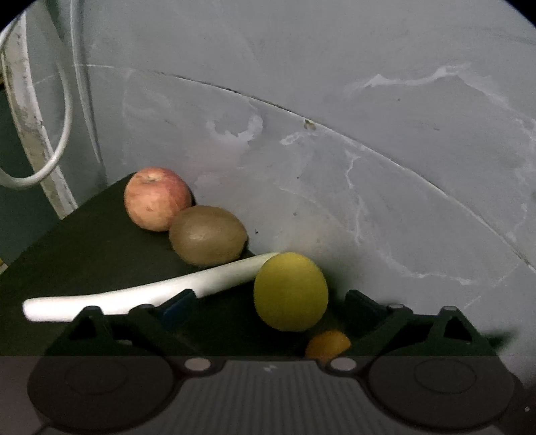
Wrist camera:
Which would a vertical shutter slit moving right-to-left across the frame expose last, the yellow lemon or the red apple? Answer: the red apple
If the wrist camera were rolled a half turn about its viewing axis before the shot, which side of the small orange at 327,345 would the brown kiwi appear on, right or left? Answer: right
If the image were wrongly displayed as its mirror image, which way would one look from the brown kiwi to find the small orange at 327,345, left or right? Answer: left
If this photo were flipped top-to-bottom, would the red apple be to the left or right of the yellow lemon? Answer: left
